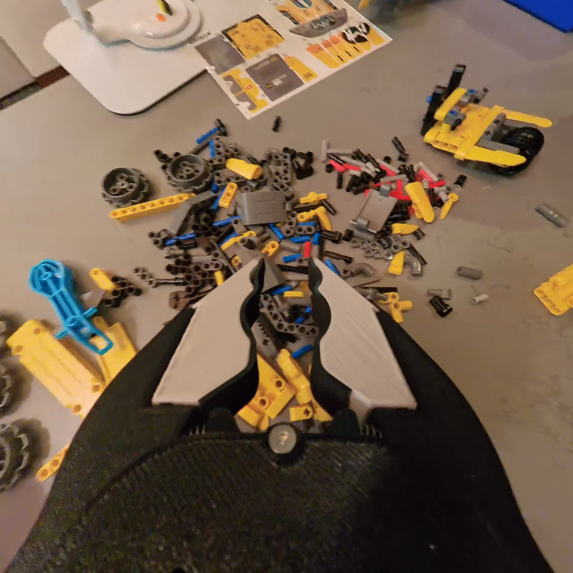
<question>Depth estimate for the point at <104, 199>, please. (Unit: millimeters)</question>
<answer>Approximately 205 millimeters.</answer>
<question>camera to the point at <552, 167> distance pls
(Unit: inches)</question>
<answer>Approximately 9 inches.</answer>
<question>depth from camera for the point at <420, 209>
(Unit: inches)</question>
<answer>Approximately 8 inches.</answer>
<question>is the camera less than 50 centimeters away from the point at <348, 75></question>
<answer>Yes.</answer>
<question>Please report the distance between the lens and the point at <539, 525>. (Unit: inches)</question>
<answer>Approximately 6 inches.</answer>
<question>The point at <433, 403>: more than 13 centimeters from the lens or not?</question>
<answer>No.</answer>
